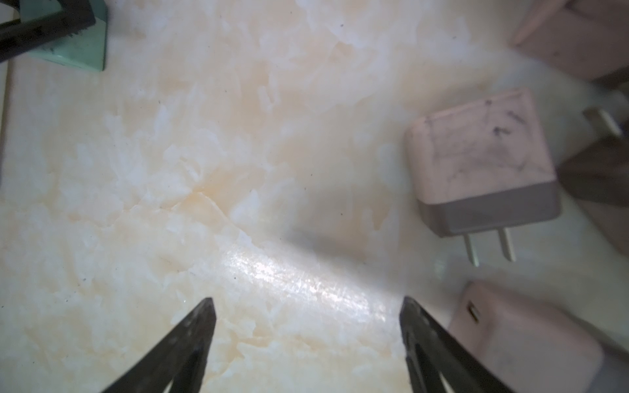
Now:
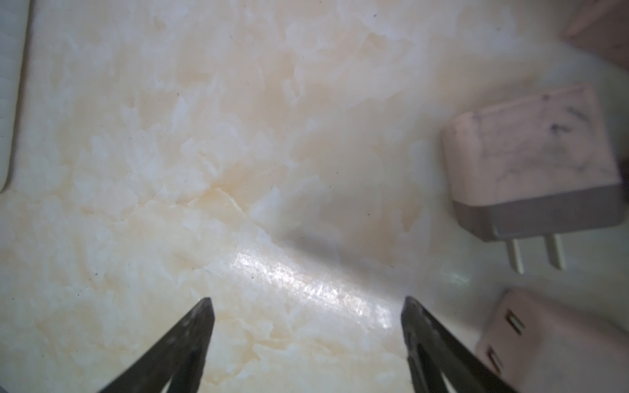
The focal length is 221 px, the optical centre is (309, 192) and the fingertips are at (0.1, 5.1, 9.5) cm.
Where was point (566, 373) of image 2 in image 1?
[515, 357]
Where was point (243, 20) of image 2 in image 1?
[219, 30]
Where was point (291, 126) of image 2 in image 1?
[267, 131]
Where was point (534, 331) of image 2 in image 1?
[487, 320]
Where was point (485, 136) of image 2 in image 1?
[436, 139]
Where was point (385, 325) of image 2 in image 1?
[360, 320]
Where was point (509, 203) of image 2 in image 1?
[459, 200]
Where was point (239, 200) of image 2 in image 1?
[220, 203]
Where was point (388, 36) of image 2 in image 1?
[354, 45]
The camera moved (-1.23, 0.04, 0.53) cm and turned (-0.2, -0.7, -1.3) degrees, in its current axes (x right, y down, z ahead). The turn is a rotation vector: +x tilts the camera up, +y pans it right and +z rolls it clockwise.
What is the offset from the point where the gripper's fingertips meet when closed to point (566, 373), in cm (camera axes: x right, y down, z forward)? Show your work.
Match in image 1: (515, 357)
Lens distortion: small
Without the rotation = (515, 357) rotated by (0.2, 0.7, 1.3) degrees = (516, 362)
Disparity in x = 516 − 566 = -50 px
Pixels from centre = 516 − 309 = 207 px
Depth = (focal length × move right − pixels from centre × move ahead) / disparity = (221 × (-1.23) − 207 × 0.53) / (-50) = (-271.83 − 109.71) / (-50) = -381.54 / (-50) = 7.6 cm
Right of the camera ≈ 9.0 cm
Down from the camera ≈ 5.9 cm
From the fingertips = (right, down, depth) − fingertips = (9.0, 5.9, 7.6) − (0.1, 5.1, 9.5) = (8.9, 0.8, -1.9) cm
Would the fingertips close on that exact spot? no
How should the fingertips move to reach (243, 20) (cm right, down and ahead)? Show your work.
Match in image 1: (219, 30)
Lens distortion: small
Without the rotation = (219, 30) rotated by (0.2, 0.7, 1.3) degrees = (226, 28)
Disparity in x = 226 − 243 = -17 px
Pixels from centre = 226 − 309 = -83 px
Depth = (focal length × move right − pixels from centre × move ahead) / disparity = (221 × (-1.23) − (-83) × 0.53) / (-17) = (-271.83 − (-43.99)) / (-17) = -227.84 / (-17) = 13.4 cm
Right of the camera ≈ -4.0 cm
Down from the camera ≈ -9.8 cm
From the fingertips = (right, down, depth) − fingertips = (-4.0, -9.8, 13.4) − (0.1, 5.1, 9.5) = (-4.1, -14.9, 3.9) cm
Would the fingertips close on that exact spot? no
